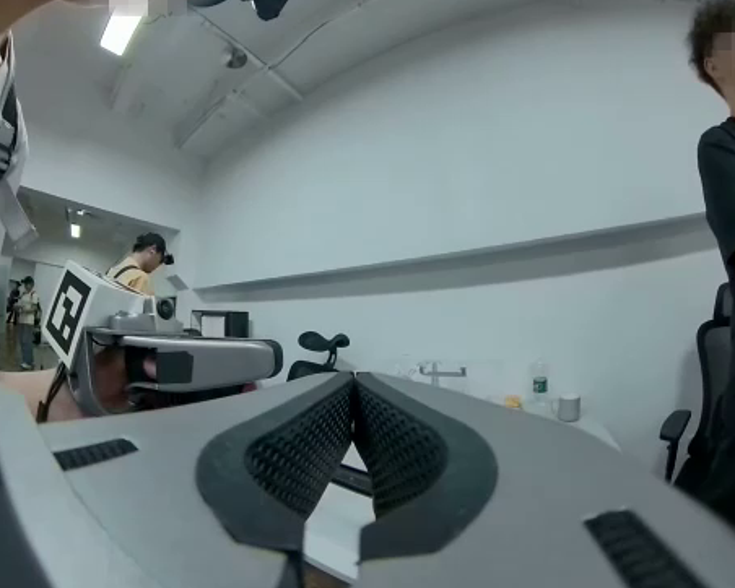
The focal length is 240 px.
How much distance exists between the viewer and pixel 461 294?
122.6 centimetres

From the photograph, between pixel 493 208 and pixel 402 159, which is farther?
pixel 402 159

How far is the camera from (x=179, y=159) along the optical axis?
2.246 meters

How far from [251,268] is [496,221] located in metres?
1.774

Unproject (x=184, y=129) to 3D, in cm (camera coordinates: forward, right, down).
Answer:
(207.3, -220.6, -191.5)

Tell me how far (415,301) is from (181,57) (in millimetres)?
2795

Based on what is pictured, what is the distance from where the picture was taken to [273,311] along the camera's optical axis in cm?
192.1

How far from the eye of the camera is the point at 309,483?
0.081 m

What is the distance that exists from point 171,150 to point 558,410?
4.023m

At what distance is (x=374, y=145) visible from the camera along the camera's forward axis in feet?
4.410

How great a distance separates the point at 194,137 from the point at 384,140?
96.03 inches

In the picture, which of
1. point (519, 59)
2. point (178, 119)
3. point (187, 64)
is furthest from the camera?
point (178, 119)

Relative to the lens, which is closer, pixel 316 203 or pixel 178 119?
pixel 316 203

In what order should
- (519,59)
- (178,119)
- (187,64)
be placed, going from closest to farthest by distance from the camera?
1. (519,59)
2. (187,64)
3. (178,119)

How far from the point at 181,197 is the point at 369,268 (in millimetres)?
2611

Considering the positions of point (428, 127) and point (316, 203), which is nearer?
point (428, 127)

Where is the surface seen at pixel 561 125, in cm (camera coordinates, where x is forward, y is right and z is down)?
(83.8, 96.1, -77.1)

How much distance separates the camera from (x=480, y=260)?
46.45 inches

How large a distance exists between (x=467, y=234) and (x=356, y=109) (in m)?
1.208

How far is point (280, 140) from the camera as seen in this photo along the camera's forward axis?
1.817 metres

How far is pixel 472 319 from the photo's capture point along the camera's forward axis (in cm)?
119.2

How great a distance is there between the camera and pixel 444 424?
0.071 metres

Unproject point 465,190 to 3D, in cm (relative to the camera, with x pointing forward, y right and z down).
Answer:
(108.0, 48.6, -49.1)
